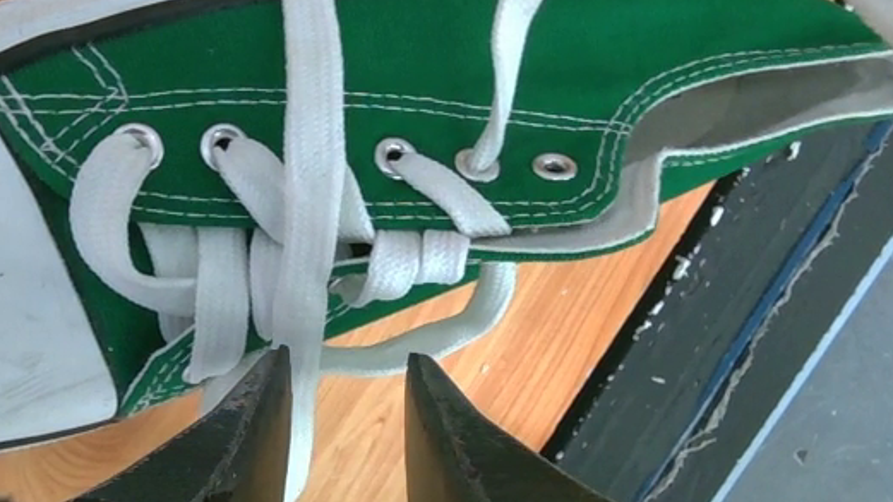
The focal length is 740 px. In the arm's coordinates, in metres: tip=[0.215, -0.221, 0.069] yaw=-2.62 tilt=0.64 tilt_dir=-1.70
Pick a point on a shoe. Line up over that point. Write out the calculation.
Shoe: pixel (125, 134)
Going straight down, the gripper lands at: (319, 334)
Offset right in the image: about -0.036 m
Offset up in the image: about 0.045 m
Image right, in the arm's axes = (cos(yaw), sin(yaw)) = (cos(-2.62), sin(-2.62)) = (-0.867, -0.498)
Image up, in the arm's axes = (-sin(yaw), cos(yaw)) = (0.498, -0.867)
Move = offset right * image right + offset up * image up = -0.036 * (-0.867, -0.498) + 0.045 * (0.498, -0.867) = (0.054, -0.021) m
Target = tip + move = (0.215, -0.221) + (0.054, -0.021) = (0.269, -0.242) m
Distance to move = sqrt(0.054^2 + (-0.021)^2) = 0.058 m
Lined up before moving (within 0.02 m)? 0.058 >= 0.02, so no
